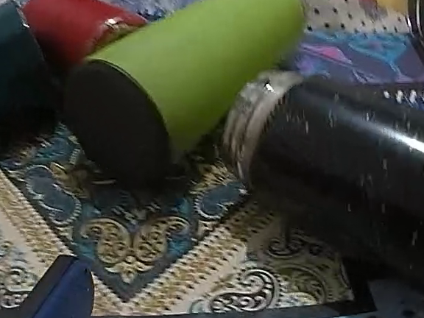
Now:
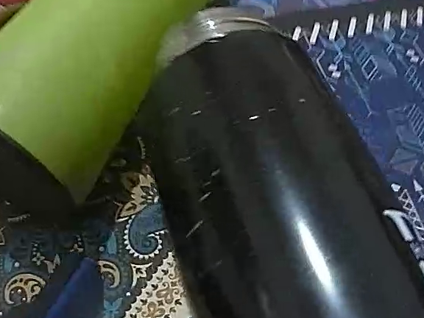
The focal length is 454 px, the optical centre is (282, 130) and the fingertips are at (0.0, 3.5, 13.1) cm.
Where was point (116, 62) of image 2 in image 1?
[216, 77]
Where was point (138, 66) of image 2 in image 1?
[227, 90]
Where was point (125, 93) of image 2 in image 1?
[217, 104]
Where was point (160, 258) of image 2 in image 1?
[224, 219]
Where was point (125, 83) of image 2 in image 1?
[219, 96]
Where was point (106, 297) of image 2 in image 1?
[174, 239]
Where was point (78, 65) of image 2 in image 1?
[192, 68]
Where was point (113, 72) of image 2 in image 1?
[214, 82]
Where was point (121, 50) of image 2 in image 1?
[220, 73]
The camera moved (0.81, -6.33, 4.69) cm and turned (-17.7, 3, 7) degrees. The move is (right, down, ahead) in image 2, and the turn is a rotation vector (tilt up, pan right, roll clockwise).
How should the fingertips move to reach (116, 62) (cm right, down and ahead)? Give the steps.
Match in image 1: (216, 77)
Lens distortion: noticeable, but triangulation still works here
With the camera's turn undone = (216, 77) rotated by (17.7, -3, -7) degrees = (169, -65)
Shift in y = -65 - 62 = -127 px
Pixels from centre = -65 - 130 = -195 px
Depth = (focal length * move down - pixels from centre * move ahead) / shift = (454 * (-6.33) - (-195) * 4.69) / (-127) = (-2873.82 - (-914.55)) / (-127) = -1959.27 / (-127) = 15.4 cm
Right of the camera ~ -5.9 cm
Down from the camera ~ -2.4 cm
From the fingertips = (right, down, depth) - fingertips = (-5.9, -2.4, 15.4) - (0.0, 3.5, 13.1) = (-5.9, -5.9, 2.3) cm
Would closing now pinch that exact spot? no
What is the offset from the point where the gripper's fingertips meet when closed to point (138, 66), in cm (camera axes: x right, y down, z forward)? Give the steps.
Match in image 1: (227, 90)
Lens distortion: small
With the camera's turn undone = (227, 90) rotated by (17.7, -3, -7) degrees = (183, -51)
Shift in y = -51 - 66 = -117 px
Pixels from centre = -51 - 130 = -181 px
Depth = (focal length * move down - pixels from centre * move ahead) / shift = (454 * (-6.33) - (-181) * 4.69) / (-117) = (-2873.82 - (-848.89)) / (-117) = -2024.93 / (-117) = 17.3 cm
Right of the camera ~ -5.7 cm
Down from the camera ~ -2.5 cm
From the fingertips = (right, down, depth) - fingertips = (-5.7, -2.5, 17.3) - (0.0, 3.5, 13.1) = (-5.7, -6.0, 4.2) cm
Would closing now pinch that exact spot? no
